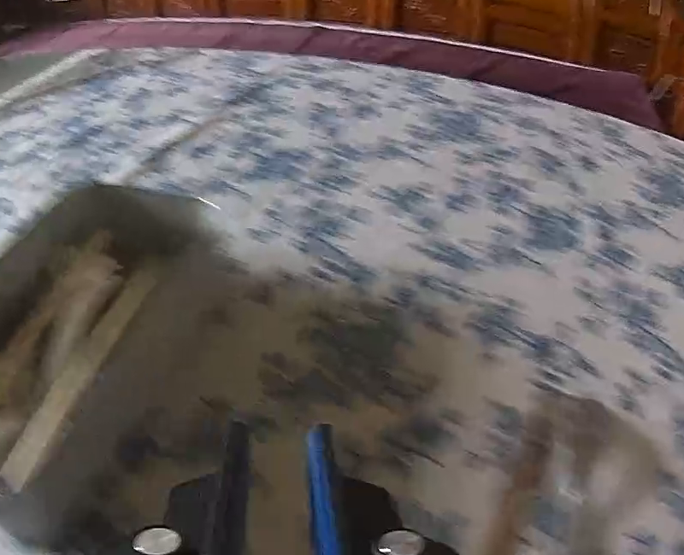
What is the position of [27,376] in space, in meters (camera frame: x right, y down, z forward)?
(-0.170, 0.053, 0.247)

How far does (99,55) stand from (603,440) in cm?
80.7

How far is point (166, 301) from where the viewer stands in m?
0.246

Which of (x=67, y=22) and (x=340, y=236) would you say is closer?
(x=340, y=236)

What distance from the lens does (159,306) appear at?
0.241 metres

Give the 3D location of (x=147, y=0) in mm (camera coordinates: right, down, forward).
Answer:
(-554, -846, 1346)

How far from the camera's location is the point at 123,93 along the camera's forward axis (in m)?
0.581

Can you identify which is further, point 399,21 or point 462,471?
point 399,21

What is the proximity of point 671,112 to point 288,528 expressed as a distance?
1.035 metres

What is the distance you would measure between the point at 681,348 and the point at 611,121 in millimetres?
364

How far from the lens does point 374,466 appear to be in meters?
0.237

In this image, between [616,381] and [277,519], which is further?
[616,381]

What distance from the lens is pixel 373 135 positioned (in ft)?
1.594

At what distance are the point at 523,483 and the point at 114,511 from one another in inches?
7.64

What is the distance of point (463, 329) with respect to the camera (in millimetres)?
305

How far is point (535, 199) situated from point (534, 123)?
16.3 cm

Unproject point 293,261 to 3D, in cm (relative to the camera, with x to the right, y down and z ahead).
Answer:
(-3.1, -1.0, 34.5)

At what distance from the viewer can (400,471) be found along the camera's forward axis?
23.5 cm

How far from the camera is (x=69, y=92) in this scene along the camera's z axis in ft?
1.974

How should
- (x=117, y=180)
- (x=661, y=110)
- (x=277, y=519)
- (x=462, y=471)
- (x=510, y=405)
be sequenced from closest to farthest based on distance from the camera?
(x=277, y=519), (x=462, y=471), (x=510, y=405), (x=117, y=180), (x=661, y=110)

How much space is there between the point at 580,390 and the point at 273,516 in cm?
18.0

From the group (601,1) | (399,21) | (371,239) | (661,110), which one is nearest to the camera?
(371,239)

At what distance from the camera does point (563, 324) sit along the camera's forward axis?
1.013 ft
